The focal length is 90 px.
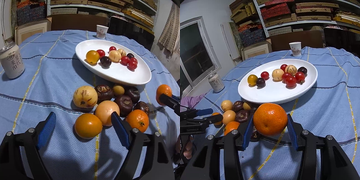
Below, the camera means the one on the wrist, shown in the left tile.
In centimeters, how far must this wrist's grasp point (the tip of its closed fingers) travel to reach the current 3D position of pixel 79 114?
1.7

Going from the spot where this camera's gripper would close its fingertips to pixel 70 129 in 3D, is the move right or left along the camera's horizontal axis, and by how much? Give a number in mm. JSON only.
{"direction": "left", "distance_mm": 19}

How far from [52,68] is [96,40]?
0.217 meters

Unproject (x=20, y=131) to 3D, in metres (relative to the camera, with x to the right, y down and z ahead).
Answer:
(-0.118, 0.072, 0.098)

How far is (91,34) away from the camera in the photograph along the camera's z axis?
1.606 feet

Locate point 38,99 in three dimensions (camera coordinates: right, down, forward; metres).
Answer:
(-0.102, 0.018, 0.146)

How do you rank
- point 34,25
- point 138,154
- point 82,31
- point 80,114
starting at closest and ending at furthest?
point 138,154 → point 80,114 → point 82,31 → point 34,25

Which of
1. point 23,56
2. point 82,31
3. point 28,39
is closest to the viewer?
point 23,56

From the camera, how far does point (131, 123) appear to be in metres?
0.118

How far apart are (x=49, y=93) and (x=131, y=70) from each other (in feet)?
0.820

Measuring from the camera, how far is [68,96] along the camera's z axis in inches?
6.37

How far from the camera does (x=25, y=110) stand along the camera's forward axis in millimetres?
125

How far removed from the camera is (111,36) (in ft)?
1.758

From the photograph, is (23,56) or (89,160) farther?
(23,56)

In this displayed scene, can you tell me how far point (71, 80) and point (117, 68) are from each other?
0.470 feet

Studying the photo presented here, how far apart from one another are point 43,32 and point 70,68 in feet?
1.679

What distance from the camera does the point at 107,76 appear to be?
164 millimetres

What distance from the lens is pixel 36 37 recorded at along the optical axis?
1.238 ft

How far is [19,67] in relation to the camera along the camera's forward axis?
163 mm

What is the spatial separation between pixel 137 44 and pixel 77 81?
67.0cm

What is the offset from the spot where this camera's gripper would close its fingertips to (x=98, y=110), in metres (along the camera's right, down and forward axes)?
(0.025, -0.005, 0.003)

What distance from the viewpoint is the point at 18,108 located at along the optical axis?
12.2 centimetres

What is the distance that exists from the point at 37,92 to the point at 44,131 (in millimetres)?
113

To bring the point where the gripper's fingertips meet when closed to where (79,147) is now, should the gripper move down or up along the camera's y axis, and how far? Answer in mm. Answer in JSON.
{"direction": "down", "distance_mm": 49}

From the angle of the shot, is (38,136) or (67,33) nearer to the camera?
(38,136)

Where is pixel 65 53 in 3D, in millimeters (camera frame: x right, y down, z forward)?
(-82, -130, 270)

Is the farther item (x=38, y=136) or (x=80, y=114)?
(x=80, y=114)
